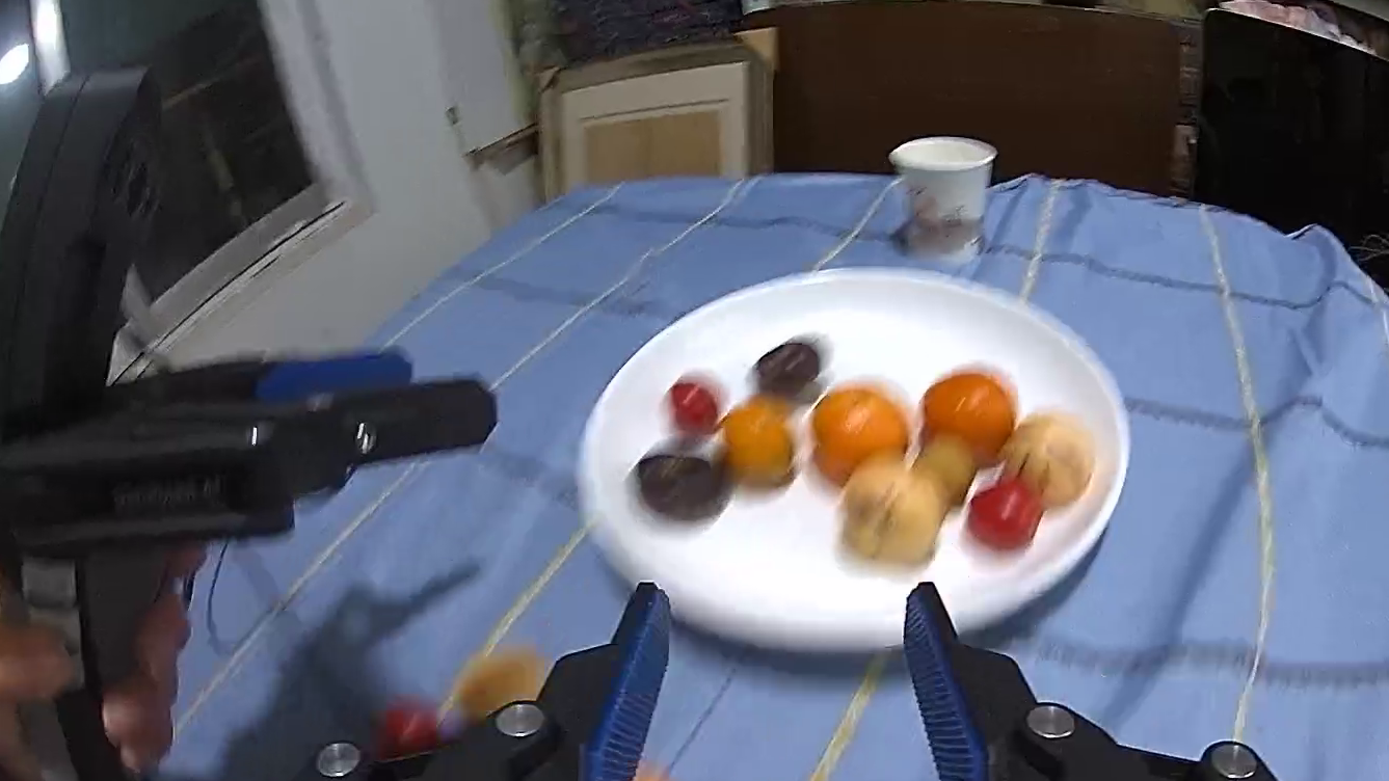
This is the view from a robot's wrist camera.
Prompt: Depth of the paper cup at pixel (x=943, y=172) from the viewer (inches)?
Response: 16.1 inches.

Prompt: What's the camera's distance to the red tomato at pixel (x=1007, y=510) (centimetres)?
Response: 24.0 centimetres.

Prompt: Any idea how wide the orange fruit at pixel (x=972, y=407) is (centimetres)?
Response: 4.2 centimetres.

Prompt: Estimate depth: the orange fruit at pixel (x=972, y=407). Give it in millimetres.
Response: 272 millimetres.

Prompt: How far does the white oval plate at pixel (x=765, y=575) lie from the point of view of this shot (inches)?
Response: 10.3 inches.

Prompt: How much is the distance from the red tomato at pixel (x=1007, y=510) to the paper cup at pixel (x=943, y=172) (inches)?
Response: 10.7 inches.

